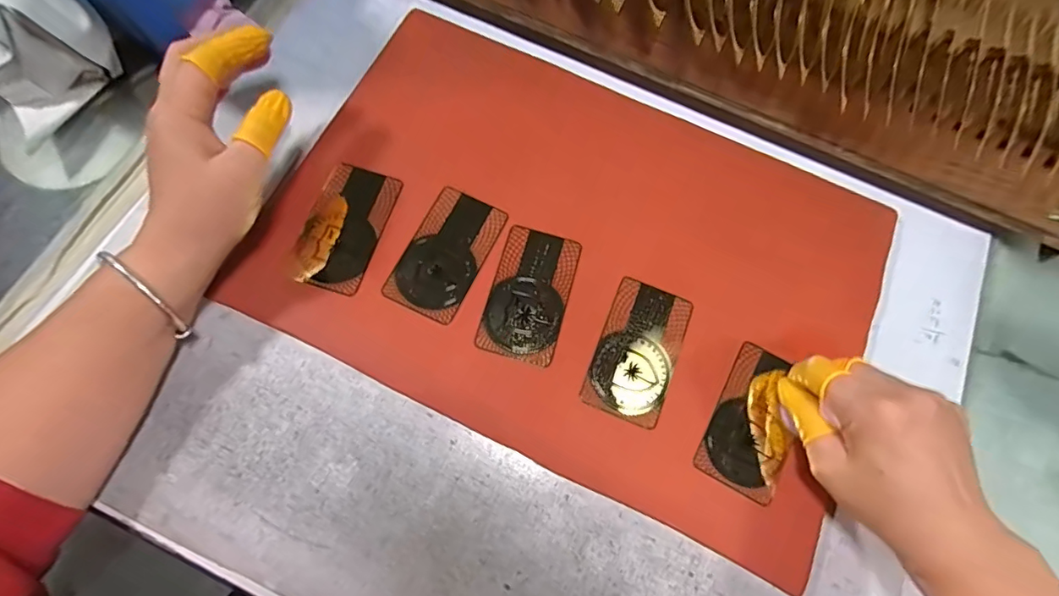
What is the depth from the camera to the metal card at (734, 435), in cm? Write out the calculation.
Edge pixels: (784, 359), (729, 487)
Physical span across the line of sight ≈ 8.4 cm
Apparent span = √((784 − 729)² + (487 − 359)²) = 139 px
Focal length ≈ 510 px
Distance from the camera = focal length × physical span ÷ apparent span = 510 × 8.4 ÷ 139 = 30.8 cm
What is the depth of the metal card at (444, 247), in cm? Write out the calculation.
Edge pixels: (475, 198), (413, 310)
Physical span across the line of sight ≈ 8.2 cm
Apparent span = √((475 − 413)² + (310 − 198)²) = 128 px
Distance from the camera = focal length × physical span ÷ apparent span = 510 × 8.2 ÷ 128 = 32.7 cm
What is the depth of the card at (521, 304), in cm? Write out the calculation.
Edge pixels: (547, 233), (510, 357)
Physical span across the line of sight ≈ 8.2 cm
Apparent span = √((547 − 510)² + (357 − 233)²) = 129 px
Distance from the camera = focal length × physical span ÷ apparent span = 510 × 8.2 ÷ 129 = 32.4 cm
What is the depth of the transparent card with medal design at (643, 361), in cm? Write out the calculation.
Edge pixels: (661, 289), (614, 415)
Physical span across the line of sight ≈ 8.3 cm
Apparent span = √((661 − 614)² + (415 − 289)²) = 134 px
Distance from the camera = focal length × physical span ÷ apparent span = 510 × 8.3 ÷ 134 = 31.6 cm
